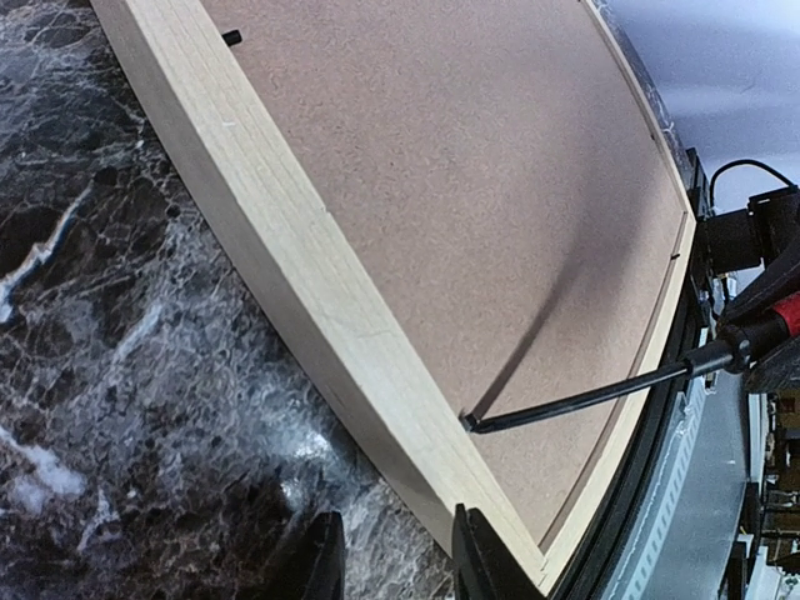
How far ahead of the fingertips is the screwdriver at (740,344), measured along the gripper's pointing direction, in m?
about 0.025 meters
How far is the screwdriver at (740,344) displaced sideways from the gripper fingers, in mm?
right 106 millimeters
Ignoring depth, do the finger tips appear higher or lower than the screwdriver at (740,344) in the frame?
lower
